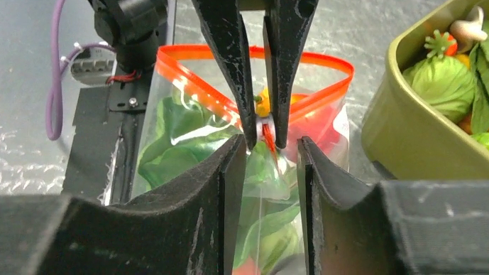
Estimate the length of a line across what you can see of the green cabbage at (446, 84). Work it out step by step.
Physical span ≈ 8.6 cm
Edge pixels: (419, 62), (471, 105)
Apparent span = √((471 − 419)² + (105 − 62)²) = 67 px
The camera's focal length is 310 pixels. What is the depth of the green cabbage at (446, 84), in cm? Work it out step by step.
Distance from the camera = focal length × physical span ÷ apparent span = 310 × 8.6 ÷ 67 = 39.8 cm
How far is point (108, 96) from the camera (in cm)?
44.7
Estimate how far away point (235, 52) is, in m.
0.13
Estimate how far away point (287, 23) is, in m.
0.12
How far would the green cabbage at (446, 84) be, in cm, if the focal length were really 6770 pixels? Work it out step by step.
Distance from the camera = focal length × physical span ÷ apparent span = 6770 × 8.6 ÷ 67 = 869.0 cm
